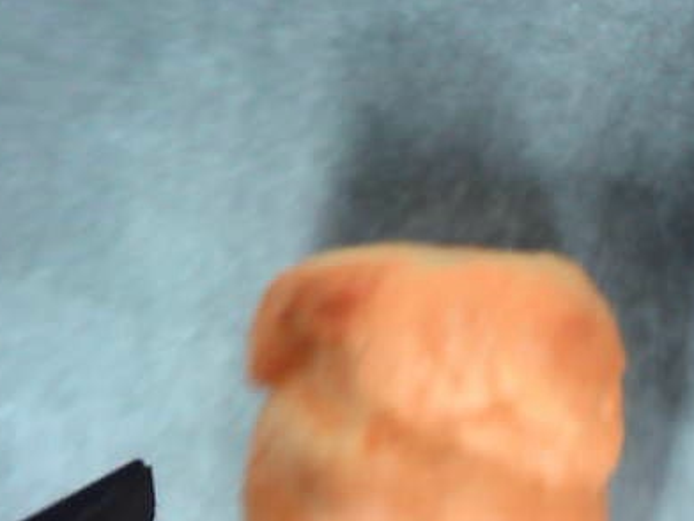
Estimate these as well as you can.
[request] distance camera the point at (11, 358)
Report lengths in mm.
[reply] 175 mm
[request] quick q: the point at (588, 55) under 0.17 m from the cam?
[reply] yes
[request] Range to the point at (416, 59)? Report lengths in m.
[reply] 0.139 m
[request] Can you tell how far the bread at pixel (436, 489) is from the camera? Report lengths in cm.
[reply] 9.8 cm
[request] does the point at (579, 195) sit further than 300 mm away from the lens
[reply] no
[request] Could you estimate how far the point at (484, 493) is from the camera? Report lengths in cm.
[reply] 9.7 cm
